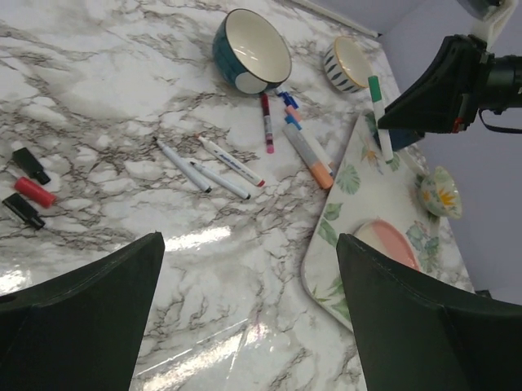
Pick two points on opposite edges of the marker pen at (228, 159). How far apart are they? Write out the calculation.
Real size ≈ 10.7 cm
Endpoints: (195, 136), (262, 184)
Apparent size = √((262 - 195)² + (184 - 136)²) = 82 px
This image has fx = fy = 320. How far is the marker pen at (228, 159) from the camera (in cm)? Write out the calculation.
Distance from the camera = focal length × real size / apparent size = 320 × 10.7 / 82 = 41.8 cm
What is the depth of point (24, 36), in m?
0.309
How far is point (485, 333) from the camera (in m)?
0.050
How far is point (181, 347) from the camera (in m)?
0.313
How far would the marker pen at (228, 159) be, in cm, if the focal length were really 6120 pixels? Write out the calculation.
Distance from the camera = focal length × real size / apparent size = 6120 × 10.7 / 82 = 798.6 cm
